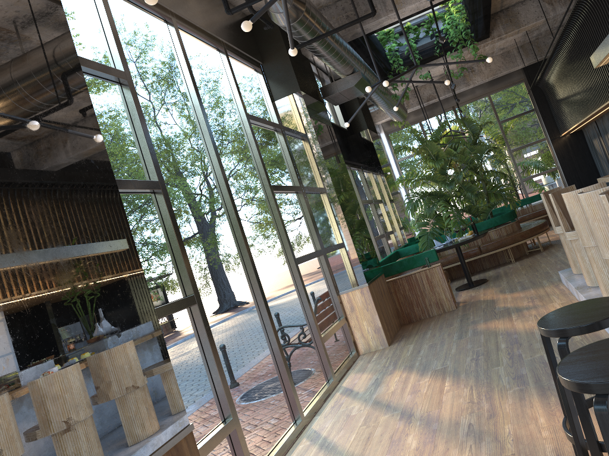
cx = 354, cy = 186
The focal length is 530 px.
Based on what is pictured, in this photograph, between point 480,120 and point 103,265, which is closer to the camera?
point 103,265

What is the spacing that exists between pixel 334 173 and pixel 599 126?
7353 millimetres

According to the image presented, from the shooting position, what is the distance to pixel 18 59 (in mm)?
2250

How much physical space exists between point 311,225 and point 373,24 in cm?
287

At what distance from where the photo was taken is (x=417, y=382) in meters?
4.52

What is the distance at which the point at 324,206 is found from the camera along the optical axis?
6.43 metres

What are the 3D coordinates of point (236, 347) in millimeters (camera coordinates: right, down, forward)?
(-875, 1201, 3927)

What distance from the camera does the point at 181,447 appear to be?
2.35m

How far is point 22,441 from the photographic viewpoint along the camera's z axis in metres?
1.69

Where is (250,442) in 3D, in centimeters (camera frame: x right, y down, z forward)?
(-72, 178, 365)

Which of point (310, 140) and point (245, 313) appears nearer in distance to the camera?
point (245, 313)

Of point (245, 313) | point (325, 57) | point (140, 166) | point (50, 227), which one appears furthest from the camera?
point (325, 57)

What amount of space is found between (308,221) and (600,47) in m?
3.85

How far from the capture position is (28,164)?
2.10 meters

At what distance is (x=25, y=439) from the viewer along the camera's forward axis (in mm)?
1700

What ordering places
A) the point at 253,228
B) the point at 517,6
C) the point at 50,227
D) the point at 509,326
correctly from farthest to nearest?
the point at 517,6
the point at 509,326
the point at 253,228
the point at 50,227

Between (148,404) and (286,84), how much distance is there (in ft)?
15.9

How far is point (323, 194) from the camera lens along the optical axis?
644cm

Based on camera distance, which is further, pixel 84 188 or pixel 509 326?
pixel 509 326

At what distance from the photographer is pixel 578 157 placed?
43.5 ft

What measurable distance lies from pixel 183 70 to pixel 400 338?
3966 millimetres

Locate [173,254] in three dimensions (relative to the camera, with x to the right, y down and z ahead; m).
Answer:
(-1.23, 0.47, 3.58)

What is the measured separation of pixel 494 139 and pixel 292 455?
448 inches
